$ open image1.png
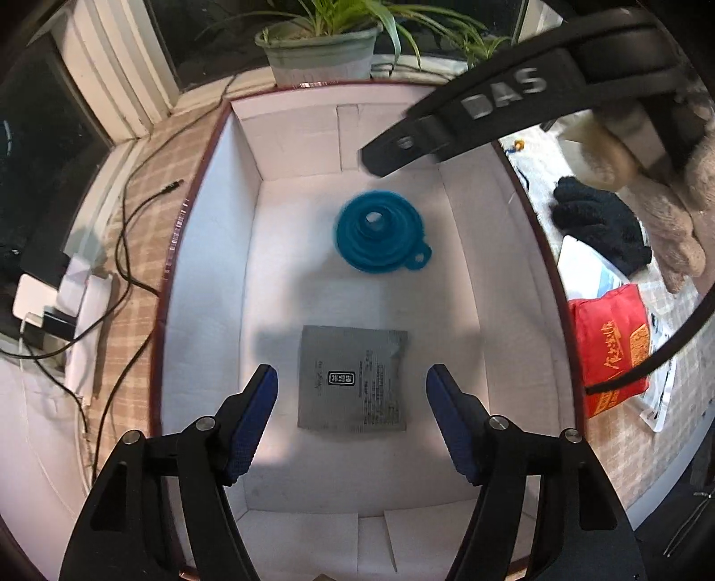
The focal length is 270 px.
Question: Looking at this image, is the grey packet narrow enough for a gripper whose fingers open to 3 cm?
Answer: Nope.

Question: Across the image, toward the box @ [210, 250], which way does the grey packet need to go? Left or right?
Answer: Left.

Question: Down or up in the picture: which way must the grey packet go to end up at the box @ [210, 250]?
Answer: Up.

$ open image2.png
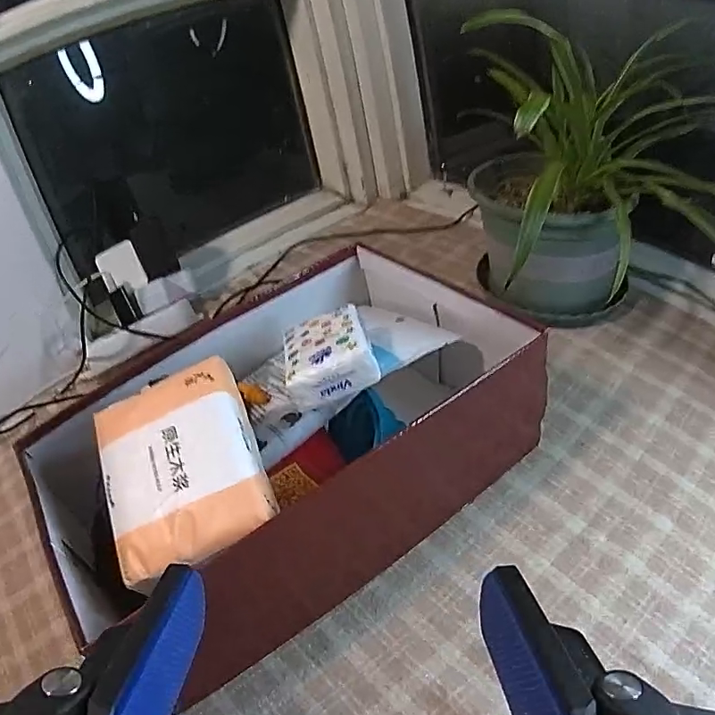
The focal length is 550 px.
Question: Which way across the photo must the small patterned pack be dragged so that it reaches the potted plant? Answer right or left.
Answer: Right.

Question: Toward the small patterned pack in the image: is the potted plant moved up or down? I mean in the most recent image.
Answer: Down.

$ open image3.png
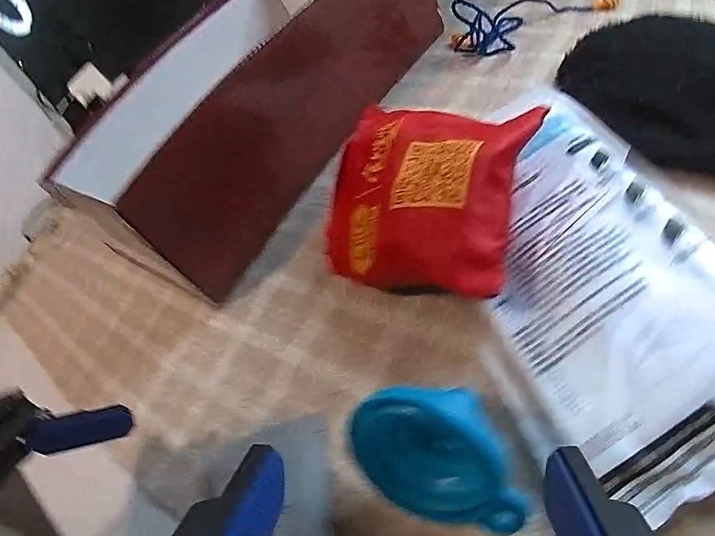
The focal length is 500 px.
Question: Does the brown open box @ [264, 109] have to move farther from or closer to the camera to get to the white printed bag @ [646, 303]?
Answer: Closer.

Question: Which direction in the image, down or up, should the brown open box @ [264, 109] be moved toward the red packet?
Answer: Down.

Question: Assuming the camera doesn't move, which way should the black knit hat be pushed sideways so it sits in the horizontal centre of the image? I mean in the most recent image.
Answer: Left.

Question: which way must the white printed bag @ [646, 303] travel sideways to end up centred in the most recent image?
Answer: Left.

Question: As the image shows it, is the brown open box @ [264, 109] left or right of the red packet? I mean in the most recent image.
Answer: Left.

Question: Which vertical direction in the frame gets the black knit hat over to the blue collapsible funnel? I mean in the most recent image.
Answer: Down.

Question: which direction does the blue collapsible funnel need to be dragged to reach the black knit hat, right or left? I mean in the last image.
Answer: Right.

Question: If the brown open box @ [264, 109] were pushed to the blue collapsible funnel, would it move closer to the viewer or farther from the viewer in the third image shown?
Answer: Closer.

